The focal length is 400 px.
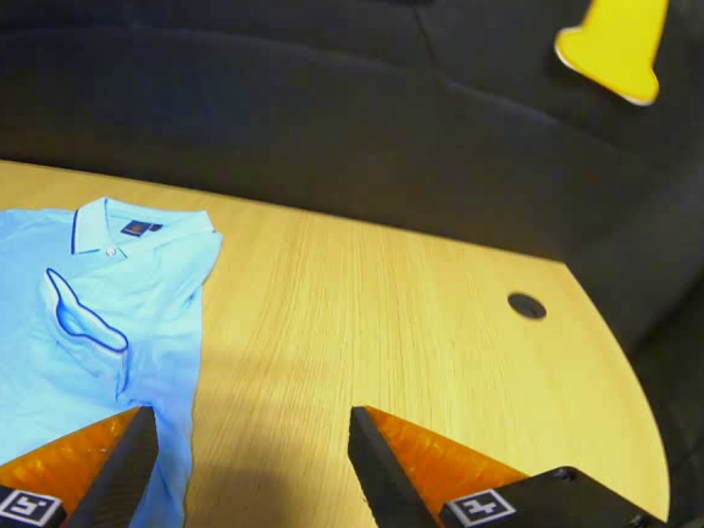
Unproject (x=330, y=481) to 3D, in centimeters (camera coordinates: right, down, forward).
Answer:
(-0.4, 15.3, 20.9)

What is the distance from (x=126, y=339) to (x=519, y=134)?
45.6 cm

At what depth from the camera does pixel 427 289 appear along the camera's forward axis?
0.408 m

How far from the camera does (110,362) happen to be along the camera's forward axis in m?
0.221

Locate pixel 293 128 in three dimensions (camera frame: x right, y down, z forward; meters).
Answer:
(-0.061, -0.173, 0.414)

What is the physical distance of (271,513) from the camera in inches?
7.15

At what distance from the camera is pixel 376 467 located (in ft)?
0.366

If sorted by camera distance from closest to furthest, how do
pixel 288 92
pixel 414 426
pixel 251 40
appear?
pixel 414 426
pixel 251 40
pixel 288 92

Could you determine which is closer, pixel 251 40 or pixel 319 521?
pixel 319 521

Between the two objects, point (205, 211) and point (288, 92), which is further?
point (205, 211)

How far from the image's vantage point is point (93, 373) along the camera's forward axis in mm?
221

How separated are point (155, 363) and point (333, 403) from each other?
0.133 metres

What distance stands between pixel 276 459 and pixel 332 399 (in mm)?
67

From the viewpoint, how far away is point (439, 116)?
39.4 centimetres

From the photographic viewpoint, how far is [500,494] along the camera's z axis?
0.254 feet

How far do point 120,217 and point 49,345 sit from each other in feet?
0.763

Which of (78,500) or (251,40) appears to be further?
(251,40)

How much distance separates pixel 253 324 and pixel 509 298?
0.286 m

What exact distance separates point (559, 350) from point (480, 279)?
0.135 meters

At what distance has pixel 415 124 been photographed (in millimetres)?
405

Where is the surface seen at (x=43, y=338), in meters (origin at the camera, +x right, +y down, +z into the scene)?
(-0.236, 0.073, 0.231)

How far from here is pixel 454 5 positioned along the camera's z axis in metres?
0.300

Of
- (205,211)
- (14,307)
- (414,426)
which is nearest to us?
(414,426)
